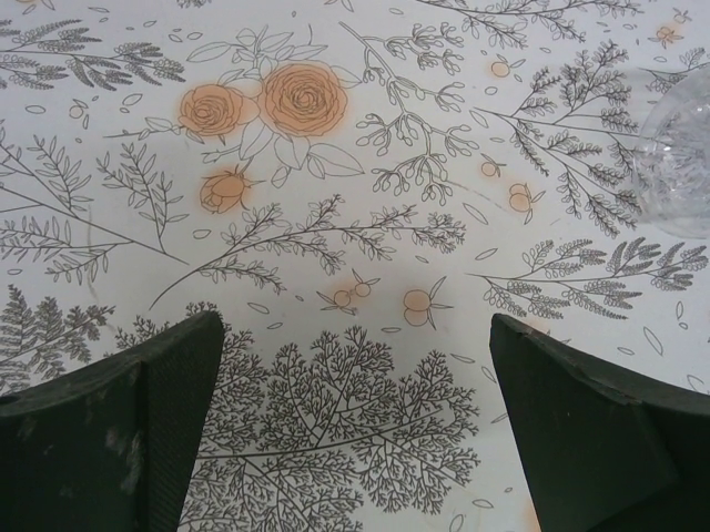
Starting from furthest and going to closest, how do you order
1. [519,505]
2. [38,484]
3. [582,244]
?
[582,244]
[519,505]
[38,484]

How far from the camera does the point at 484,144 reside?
0.655ft

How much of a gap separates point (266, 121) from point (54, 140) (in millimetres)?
90

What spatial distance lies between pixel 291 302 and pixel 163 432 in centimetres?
8.1

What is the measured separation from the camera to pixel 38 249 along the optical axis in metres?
0.171

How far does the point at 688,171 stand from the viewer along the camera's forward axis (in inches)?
8.08

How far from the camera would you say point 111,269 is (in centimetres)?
17.2

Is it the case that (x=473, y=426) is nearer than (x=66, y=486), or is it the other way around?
(x=66, y=486)

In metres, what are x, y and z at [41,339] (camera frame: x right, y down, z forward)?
(-0.117, 0.028, 0.163)

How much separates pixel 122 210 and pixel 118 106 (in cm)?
4.9

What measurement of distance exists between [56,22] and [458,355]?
23.3 centimetres

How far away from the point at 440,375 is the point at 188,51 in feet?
0.599

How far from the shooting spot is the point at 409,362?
0.564ft

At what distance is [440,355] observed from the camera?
174mm

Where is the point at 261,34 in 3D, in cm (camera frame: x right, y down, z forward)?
(-4.2, -11.0, 20.5)

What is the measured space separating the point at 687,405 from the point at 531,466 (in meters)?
0.055

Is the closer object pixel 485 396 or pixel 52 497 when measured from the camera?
pixel 52 497

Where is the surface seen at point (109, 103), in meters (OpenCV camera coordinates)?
(-0.106, -0.072, 0.189)

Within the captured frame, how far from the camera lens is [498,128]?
202mm

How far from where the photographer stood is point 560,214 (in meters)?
0.194

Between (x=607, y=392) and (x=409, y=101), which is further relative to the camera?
(x=409, y=101)

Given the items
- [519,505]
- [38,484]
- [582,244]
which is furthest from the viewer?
[582,244]

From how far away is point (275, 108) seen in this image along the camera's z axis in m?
0.195
